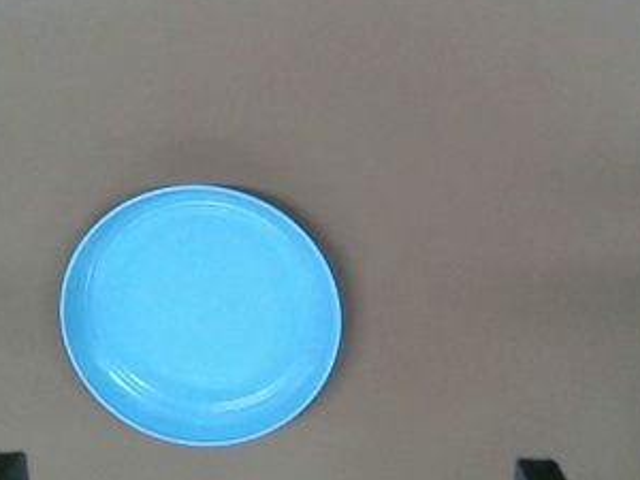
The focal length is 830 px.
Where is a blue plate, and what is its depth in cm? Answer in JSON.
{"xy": [197, 308], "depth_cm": 60.1}
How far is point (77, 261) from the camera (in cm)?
58.2
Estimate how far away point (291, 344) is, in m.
0.603
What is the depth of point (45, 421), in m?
0.634
